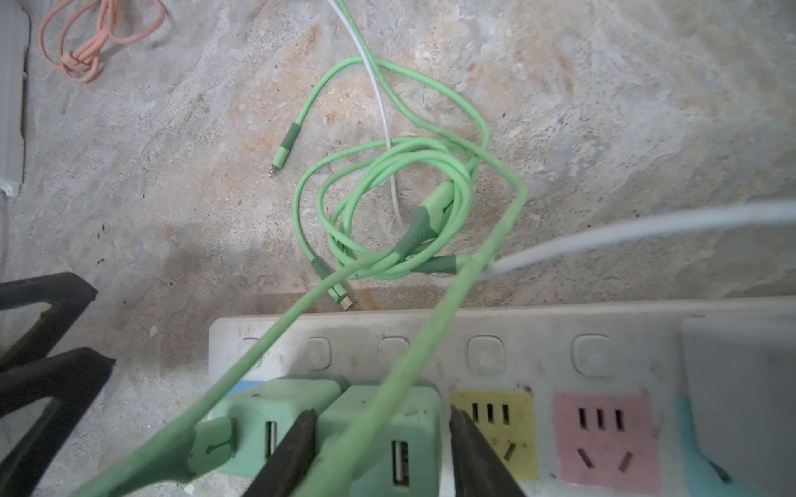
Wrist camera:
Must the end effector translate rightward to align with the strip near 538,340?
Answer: yes
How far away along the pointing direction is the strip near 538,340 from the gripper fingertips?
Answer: About 3.1 cm along the axis.
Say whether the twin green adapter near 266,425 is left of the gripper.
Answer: yes
